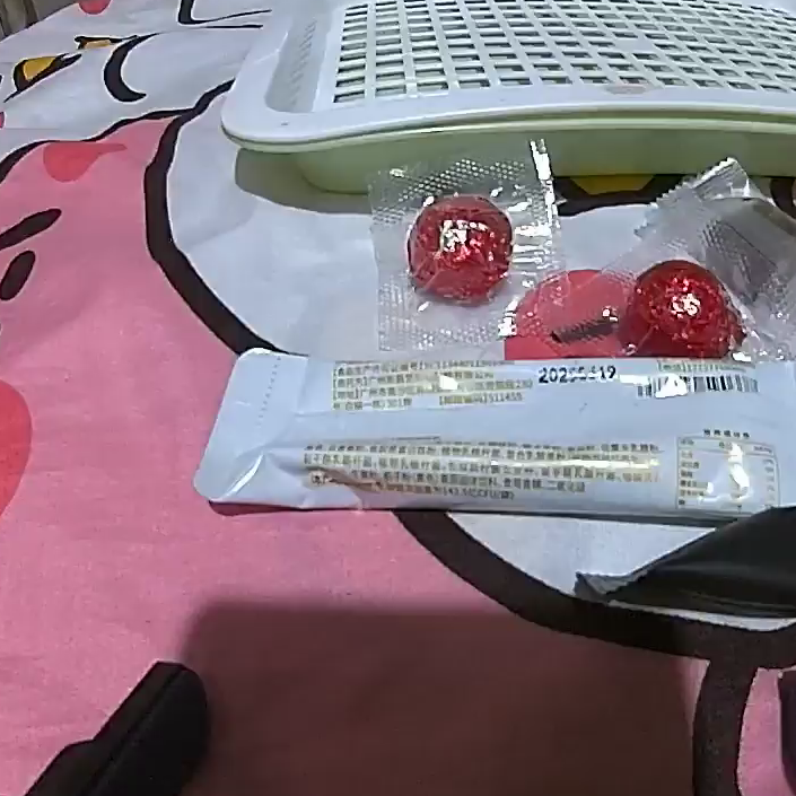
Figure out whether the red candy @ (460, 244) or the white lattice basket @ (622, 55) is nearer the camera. red candy
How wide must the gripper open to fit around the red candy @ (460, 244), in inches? 1.0
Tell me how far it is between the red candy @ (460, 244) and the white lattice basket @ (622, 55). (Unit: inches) 6.8
